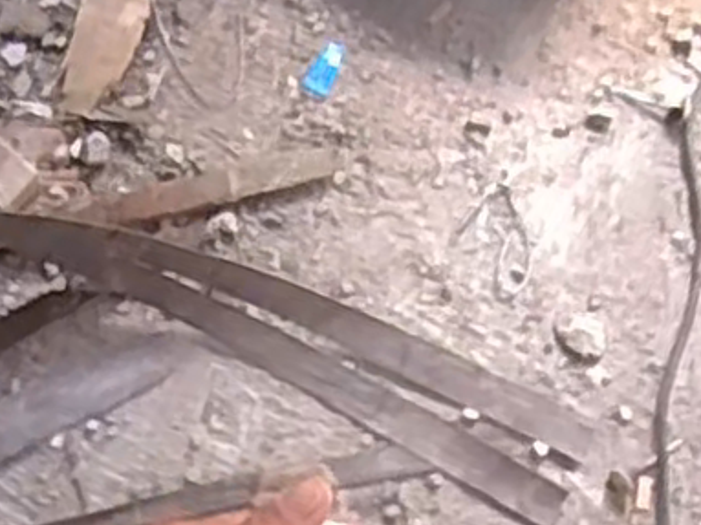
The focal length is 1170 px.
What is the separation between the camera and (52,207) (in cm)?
95.1

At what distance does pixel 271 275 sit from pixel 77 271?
16.0 centimetres

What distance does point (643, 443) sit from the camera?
3.187 ft

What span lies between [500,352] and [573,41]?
282 mm

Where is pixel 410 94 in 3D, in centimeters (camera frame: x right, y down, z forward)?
(5.1, -14.5, 101.5)

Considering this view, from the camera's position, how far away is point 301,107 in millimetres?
1002

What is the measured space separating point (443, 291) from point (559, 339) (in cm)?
10.1

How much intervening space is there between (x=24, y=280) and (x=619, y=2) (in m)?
0.57

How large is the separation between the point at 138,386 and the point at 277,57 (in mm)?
307

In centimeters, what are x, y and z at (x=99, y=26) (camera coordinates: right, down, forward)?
(-21.6, -20.4, 99.2)

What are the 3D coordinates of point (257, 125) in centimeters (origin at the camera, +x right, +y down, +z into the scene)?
(-8.0, -11.7, 99.4)

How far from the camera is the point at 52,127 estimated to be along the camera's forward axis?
3.180 feet

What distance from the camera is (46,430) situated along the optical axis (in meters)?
0.93

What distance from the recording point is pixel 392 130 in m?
1.01

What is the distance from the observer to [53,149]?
96.4 centimetres

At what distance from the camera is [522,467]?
963mm

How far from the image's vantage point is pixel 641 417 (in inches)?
38.41

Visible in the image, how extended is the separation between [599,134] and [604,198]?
0.06 metres
